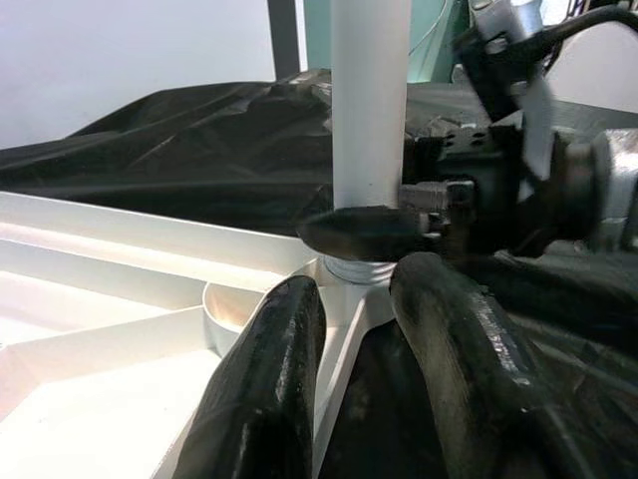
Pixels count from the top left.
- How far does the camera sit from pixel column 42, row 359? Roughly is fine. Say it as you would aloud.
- eight inches
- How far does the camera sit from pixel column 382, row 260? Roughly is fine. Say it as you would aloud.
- eight inches
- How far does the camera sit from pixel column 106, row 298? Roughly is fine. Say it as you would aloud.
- ten inches
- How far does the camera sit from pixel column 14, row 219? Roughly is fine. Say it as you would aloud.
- twelve inches
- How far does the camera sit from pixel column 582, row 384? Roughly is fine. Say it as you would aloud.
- eight inches
